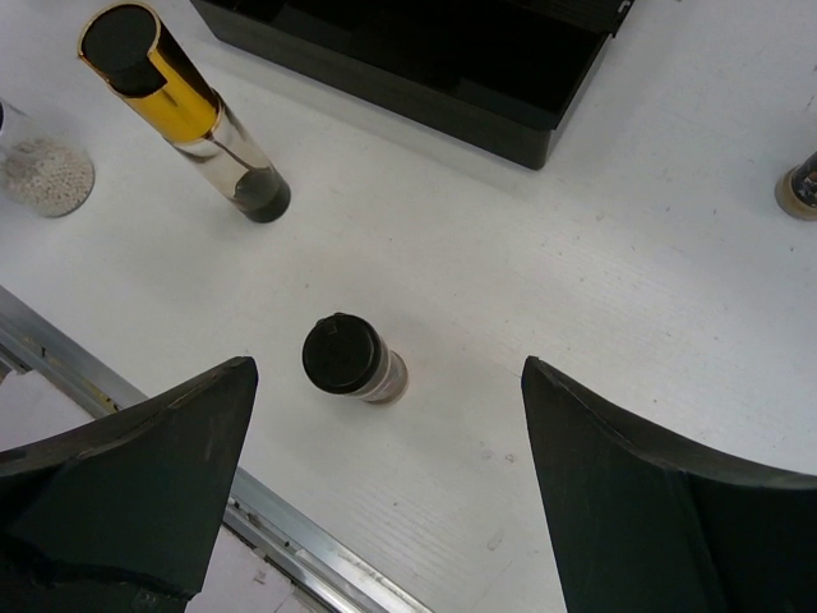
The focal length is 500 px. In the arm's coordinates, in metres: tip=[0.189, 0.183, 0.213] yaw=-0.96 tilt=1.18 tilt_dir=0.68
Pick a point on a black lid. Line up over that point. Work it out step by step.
Black lid: pixel (341, 348)
Going straight down, the gripper lands at: (446, 420)
Offset right in the picture ≈ -0.042 m
Offset up in the picture ≈ 0.028 m
Picture right, in the arm's axes = (cos(yaw), sin(yaw)) = (cos(-0.96), sin(-0.96)) = (0.574, -0.819)
Picture up, in the arm's axes = (-sin(yaw), cos(yaw)) = (0.819, 0.574)
Move = offset right × picture right + offset up × picture up = -0.042 × (0.574, -0.819) + 0.028 × (0.819, 0.574) = (-0.001, 0.050) m
New position = tip + move = (0.189, 0.183) + (-0.001, 0.050) = (0.188, 0.233) m
Length of the move = √((-0.001)² + 0.050²) = 0.050 m
Already lined up (within 0.02 m)? 0.050 ≥ 0.02, so no
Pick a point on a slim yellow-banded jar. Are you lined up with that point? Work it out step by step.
Slim yellow-banded jar: pixel (129, 47)
Going straight down, the gripper lands at: (446, 420)
Offset right in the picture ≈ -0.132 m
Offset up in the picture ≈ 0.160 m
Picture right, in the arm's axes = (cos(yaw), sin(yaw)) = (cos(-0.96), sin(-0.96)) = (0.574, -0.819)
Picture up, in the arm's axes = (-sin(yaw), cos(yaw)) = (0.819, 0.574)
Move = offset right × picture right + offset up × picture up = -0.132 × (0.574, -0.819) + 0.160 × (0.819, 0.574) = (0.055, 0.200) m
New position = tip + move = (0.189, 0.183) + (0.055, 0.200) = (0.244, 0.383) m
Length of the move = √(0.055² + 0.200²) = 0.207 m
Lined up (within 0.02 m)? 0.207 ≥ 0.02, so no
